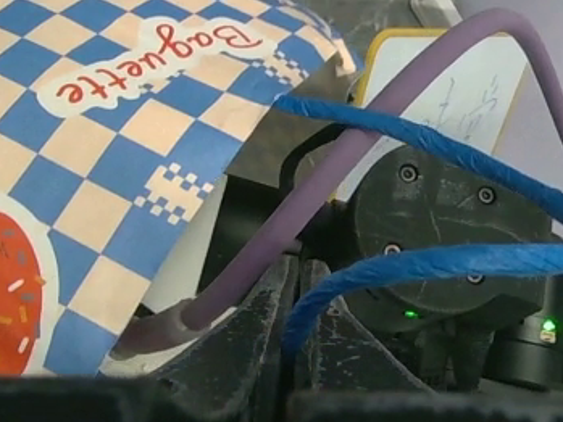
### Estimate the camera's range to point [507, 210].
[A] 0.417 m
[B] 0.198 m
B

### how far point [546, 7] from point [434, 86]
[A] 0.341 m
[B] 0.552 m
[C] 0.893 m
A

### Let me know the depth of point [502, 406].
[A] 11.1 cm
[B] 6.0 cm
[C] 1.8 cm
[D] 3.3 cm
D

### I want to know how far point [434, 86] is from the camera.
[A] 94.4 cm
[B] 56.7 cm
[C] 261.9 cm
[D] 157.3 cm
B

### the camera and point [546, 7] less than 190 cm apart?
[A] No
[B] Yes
B

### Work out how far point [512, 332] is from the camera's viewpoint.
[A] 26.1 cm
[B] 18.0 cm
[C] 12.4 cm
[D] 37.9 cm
A

